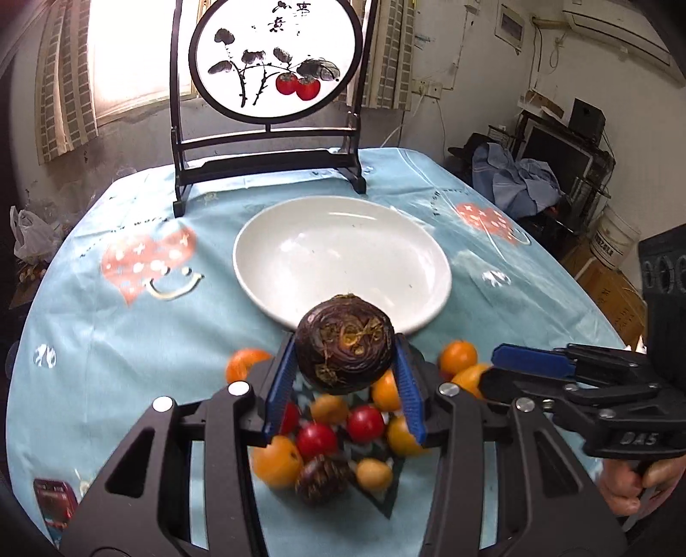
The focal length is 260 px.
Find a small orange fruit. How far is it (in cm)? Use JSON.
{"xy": [384, 391], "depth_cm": 19.3}
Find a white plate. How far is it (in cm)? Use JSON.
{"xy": [303, 252], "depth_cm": 33.2}
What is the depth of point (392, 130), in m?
1.09
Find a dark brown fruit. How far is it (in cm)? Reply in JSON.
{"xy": [344, 337], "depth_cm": 10.6}
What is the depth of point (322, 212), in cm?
38.8
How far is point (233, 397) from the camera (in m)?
0.07
